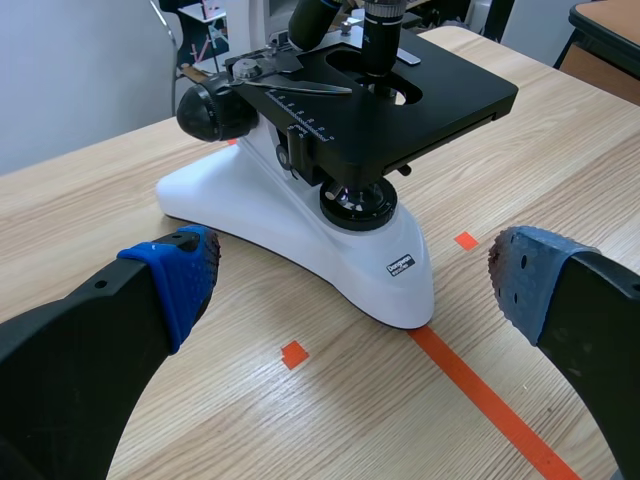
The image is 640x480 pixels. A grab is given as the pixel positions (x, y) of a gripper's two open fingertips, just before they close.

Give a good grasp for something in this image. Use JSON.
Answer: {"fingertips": [[200, 70], [295, 74]]}

